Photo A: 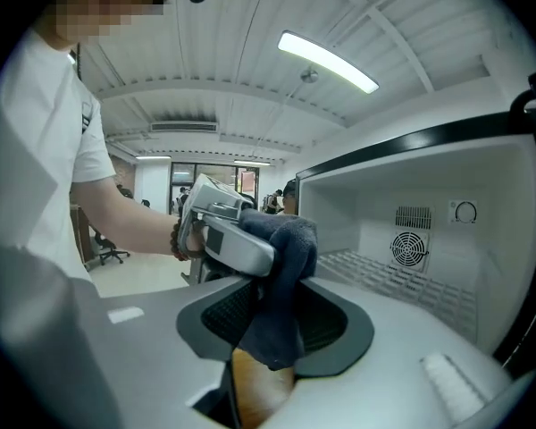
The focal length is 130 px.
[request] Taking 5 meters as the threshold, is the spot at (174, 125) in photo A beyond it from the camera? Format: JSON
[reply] {"result": false}
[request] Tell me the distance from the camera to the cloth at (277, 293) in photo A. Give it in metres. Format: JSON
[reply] {"result_m": 0.09}
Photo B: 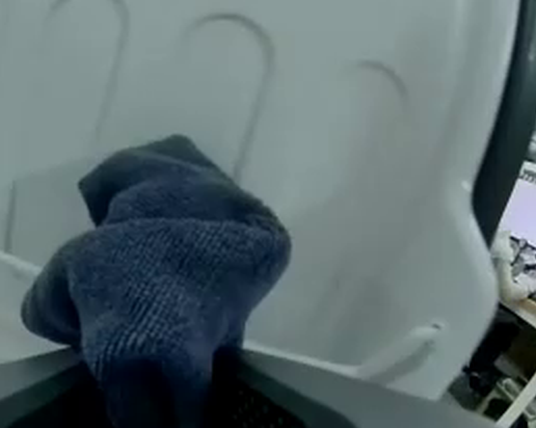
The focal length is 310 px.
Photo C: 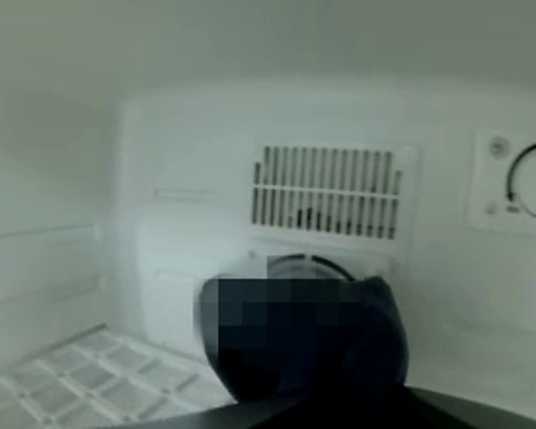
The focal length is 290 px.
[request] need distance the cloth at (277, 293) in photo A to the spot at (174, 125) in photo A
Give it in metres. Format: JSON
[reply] {"result_m": 3.31}
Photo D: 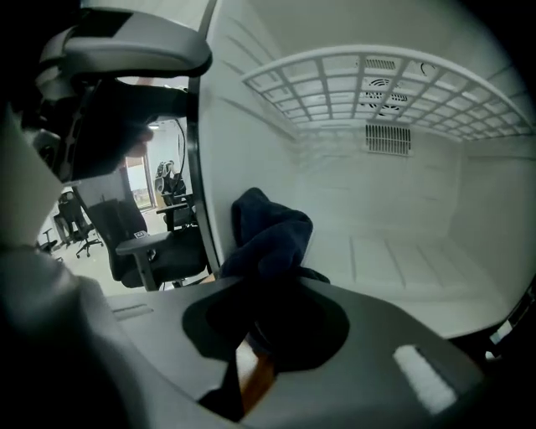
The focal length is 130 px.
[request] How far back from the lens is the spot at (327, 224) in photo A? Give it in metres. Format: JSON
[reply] {"result_m": 0.35}
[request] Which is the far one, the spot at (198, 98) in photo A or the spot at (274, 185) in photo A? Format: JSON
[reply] {"result": "spot at (274, 185) in photo A"}
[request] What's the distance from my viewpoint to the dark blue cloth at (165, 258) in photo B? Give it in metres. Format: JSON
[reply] {"result_m": 0.08}
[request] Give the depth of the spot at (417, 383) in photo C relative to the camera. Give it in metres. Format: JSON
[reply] {"result_m": 0.14}
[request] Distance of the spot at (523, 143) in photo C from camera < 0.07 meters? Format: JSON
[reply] {"result": false}
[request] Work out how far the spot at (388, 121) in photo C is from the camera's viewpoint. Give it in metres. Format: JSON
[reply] {"result_m": 0.14}
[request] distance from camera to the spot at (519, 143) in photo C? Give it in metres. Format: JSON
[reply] {"result_m": 0.11}
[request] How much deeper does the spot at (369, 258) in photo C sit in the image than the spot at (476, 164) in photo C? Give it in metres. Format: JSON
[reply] {"result_m": 0.03}
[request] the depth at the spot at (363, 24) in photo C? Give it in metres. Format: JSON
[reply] {"result_m": 0.13}
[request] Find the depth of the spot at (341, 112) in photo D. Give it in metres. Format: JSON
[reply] {"result_m": 0.15}
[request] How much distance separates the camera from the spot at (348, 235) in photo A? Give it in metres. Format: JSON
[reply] {"result_m": 0.37}
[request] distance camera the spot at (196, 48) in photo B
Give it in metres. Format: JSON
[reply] {"result_m": 0.10}
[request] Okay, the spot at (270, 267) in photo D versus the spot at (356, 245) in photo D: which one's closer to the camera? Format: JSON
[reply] {"result": "spot at (270, 267) in photo D"}
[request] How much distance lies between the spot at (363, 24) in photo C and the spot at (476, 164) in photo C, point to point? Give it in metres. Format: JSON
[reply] {"result_m": 0.09}
